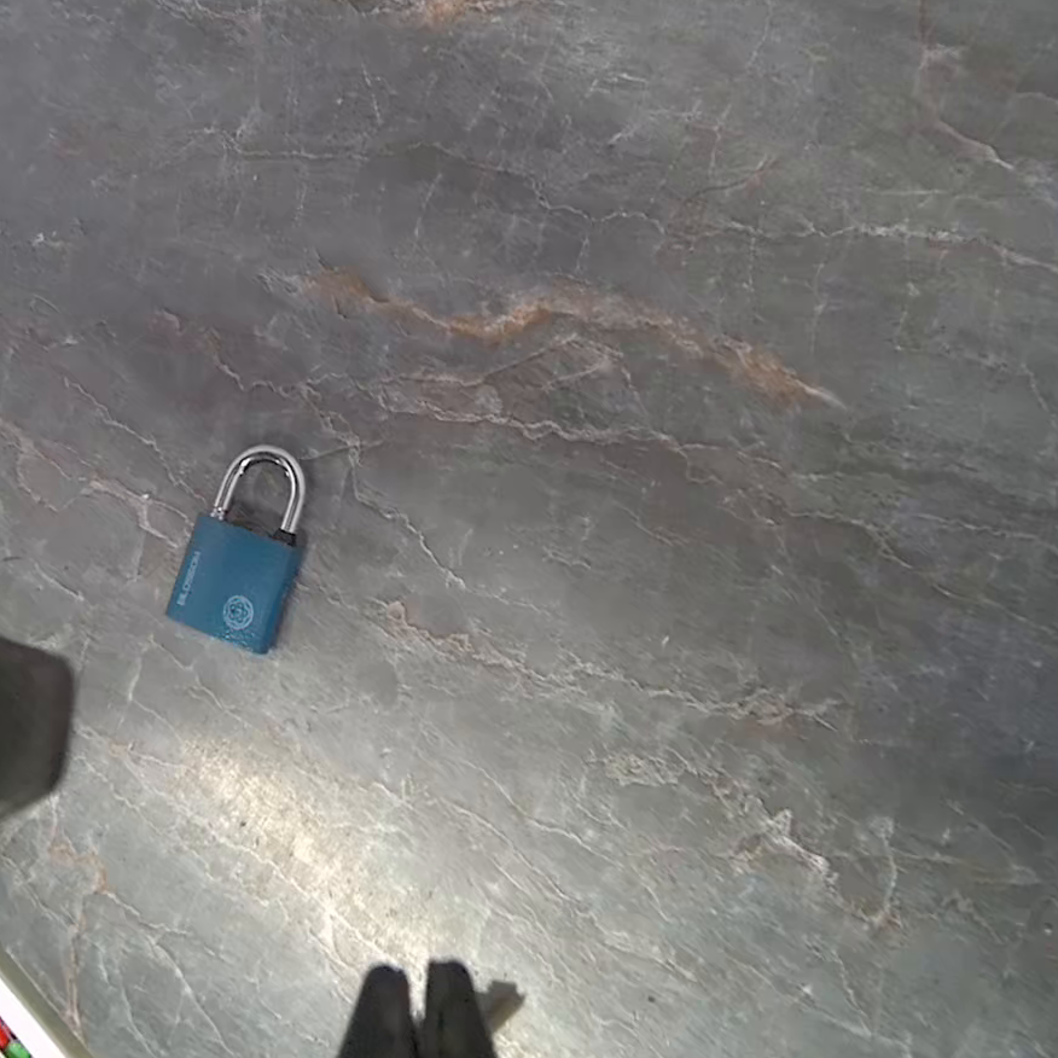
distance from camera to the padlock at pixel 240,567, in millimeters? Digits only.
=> 264
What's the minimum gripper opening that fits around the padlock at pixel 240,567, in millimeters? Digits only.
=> 37
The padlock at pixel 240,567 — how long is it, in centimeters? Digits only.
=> 6.3
